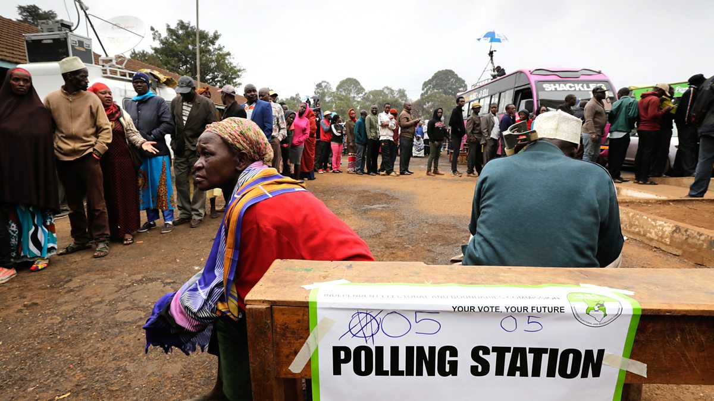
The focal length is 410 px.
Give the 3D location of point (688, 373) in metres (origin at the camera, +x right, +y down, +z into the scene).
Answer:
(0.88, 0.46, 1.08)

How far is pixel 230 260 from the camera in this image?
155 cm

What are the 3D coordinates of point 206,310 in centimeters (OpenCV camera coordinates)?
(-60, 44, 164)

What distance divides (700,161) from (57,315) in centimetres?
778

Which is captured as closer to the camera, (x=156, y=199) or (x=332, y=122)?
(x=156, y=199)

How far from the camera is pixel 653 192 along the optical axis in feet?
22.9

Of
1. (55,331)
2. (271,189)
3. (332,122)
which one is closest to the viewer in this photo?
(271,189)

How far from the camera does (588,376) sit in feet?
3.61

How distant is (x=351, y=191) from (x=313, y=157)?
6.19 feet

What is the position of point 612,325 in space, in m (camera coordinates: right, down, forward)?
(0.66, 0.32, 1.06)

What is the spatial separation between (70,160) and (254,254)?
362 centimetres

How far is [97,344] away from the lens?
2.61 metres

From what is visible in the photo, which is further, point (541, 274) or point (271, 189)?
point (271, 189)

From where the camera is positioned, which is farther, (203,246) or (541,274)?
(203,246)

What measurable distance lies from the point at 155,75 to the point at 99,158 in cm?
337

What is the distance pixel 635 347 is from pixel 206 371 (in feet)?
7.05

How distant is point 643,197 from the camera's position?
7.04m

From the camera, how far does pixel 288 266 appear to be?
135 centimetres

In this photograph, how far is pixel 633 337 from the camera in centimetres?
106

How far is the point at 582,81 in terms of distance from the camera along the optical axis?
10547 mm

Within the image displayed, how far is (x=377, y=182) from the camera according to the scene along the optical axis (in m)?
9.67

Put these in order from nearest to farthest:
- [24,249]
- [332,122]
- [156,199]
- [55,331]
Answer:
[55,331]
[24,249]
[156,199]
[332,122]

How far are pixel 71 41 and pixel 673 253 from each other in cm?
1035
